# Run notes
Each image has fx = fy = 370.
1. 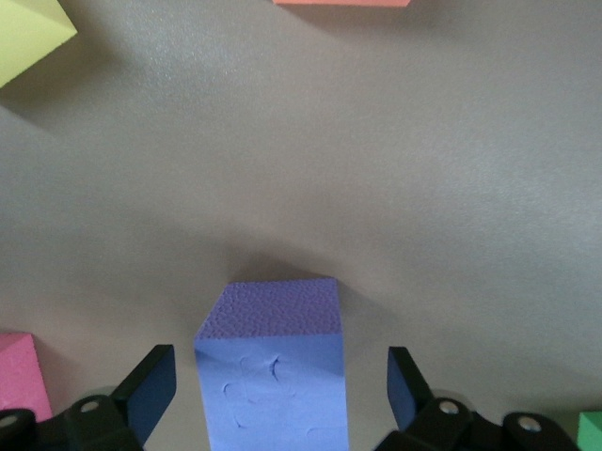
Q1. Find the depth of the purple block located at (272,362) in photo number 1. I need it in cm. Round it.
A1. 15 cm.

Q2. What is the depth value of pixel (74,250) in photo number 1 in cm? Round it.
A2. 20 cm.

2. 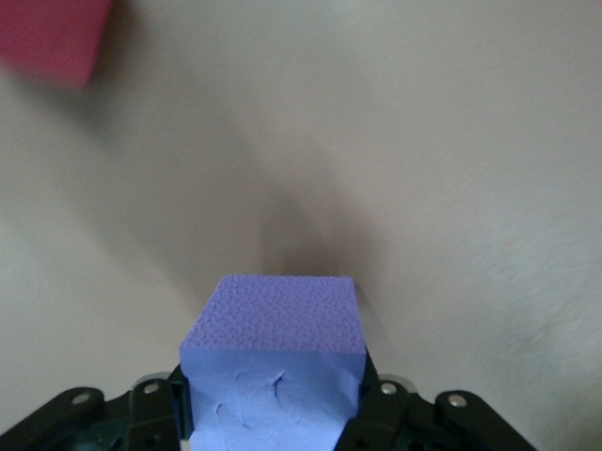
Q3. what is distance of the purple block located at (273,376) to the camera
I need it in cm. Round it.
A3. 11 cm.

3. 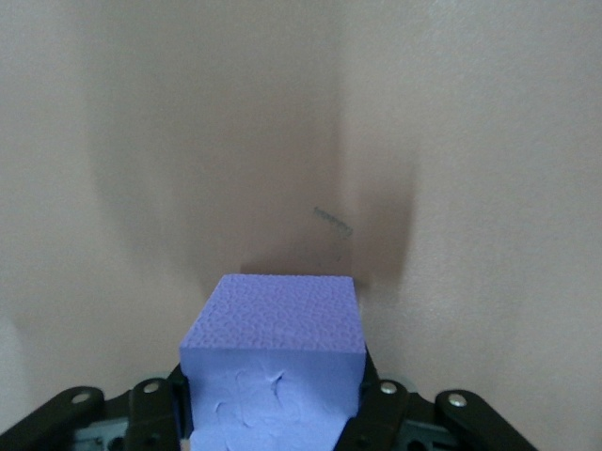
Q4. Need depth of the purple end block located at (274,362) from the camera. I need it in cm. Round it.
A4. 11 cm.

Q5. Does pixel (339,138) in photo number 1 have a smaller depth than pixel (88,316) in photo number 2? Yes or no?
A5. Yes.

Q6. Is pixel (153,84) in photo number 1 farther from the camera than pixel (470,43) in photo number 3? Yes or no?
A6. Yes.

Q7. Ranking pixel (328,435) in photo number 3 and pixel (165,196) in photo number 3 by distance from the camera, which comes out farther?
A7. Pixel (165,196) in photo number 3.

